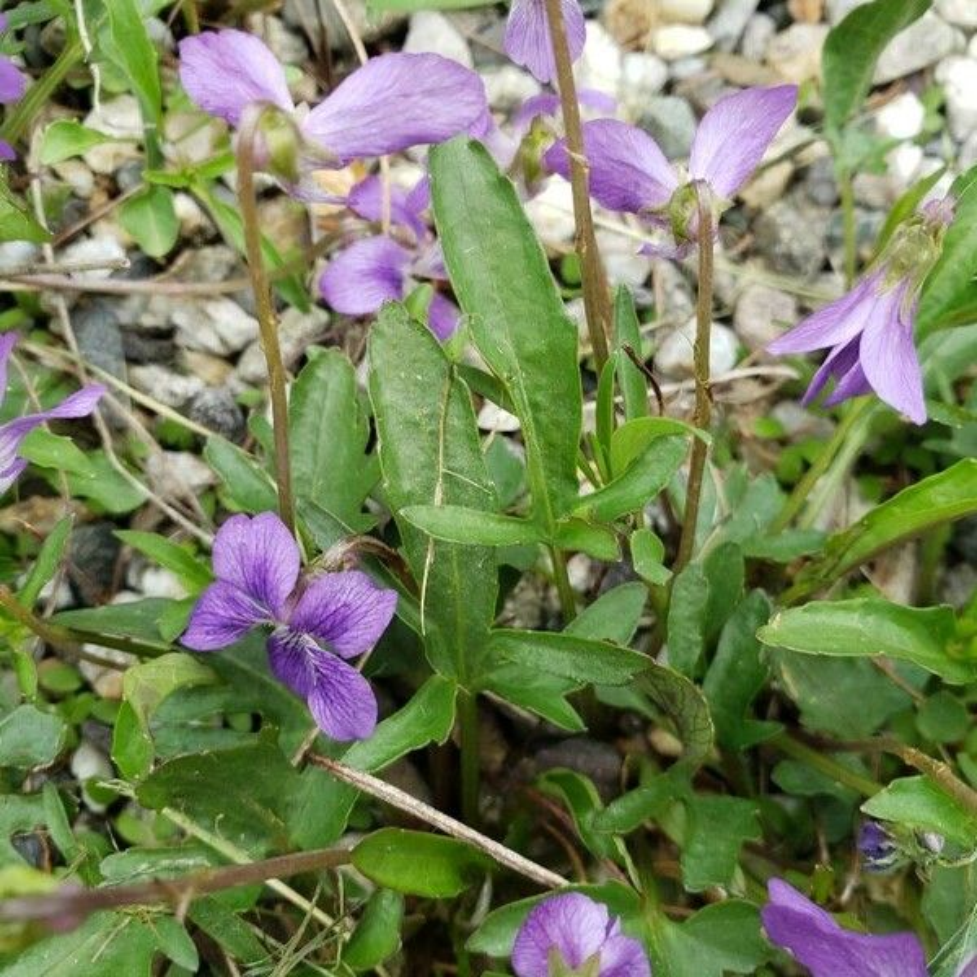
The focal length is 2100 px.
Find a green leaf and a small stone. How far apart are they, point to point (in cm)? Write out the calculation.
Green leaf: at (512, 315), depth ~ 17.6 cm
Small stone: at (917, 48), depth ~ 25.1 cm
Offset across the image ~ 6.2 cm
Depth offset = 25.1 - 17.6 = 7.5 cm
Total distance = sqrt(offset across the image**2 + depth offset**2) = sqrt(6.2**2 + 7.5**2) = 9.7 cm
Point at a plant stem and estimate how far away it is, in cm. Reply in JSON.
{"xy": [264, 308], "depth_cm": 16.2}
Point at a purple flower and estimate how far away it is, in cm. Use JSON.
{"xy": [349, 108], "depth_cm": 16.0}
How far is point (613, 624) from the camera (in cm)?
17.8
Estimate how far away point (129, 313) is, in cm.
22.7
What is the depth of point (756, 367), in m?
0.23
